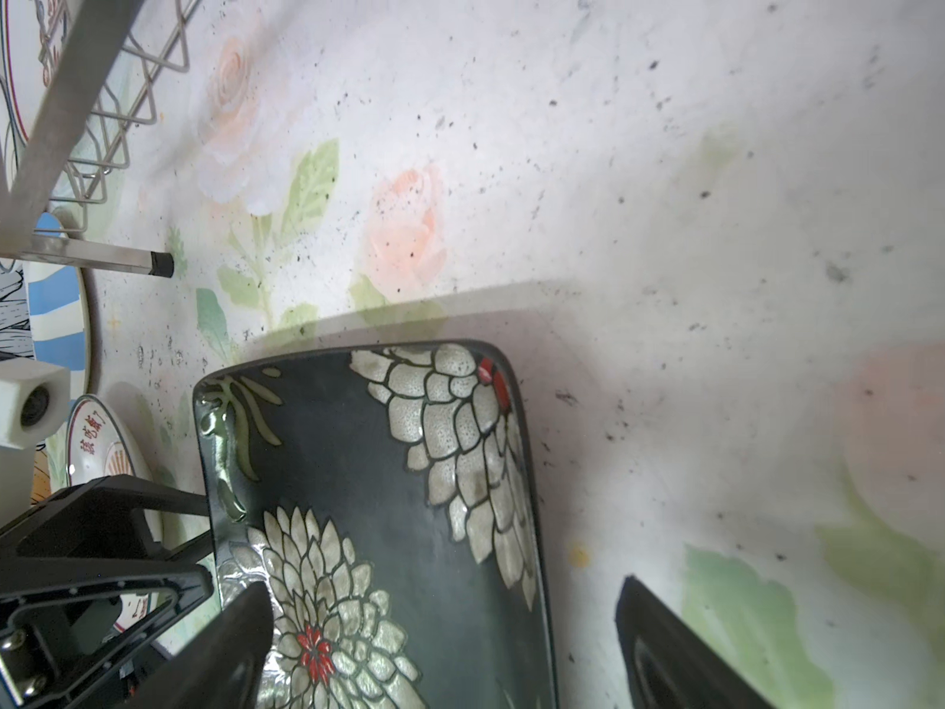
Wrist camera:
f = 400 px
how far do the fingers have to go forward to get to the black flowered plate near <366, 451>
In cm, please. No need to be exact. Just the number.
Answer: 7
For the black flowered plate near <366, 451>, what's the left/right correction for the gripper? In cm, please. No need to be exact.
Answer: left: 3
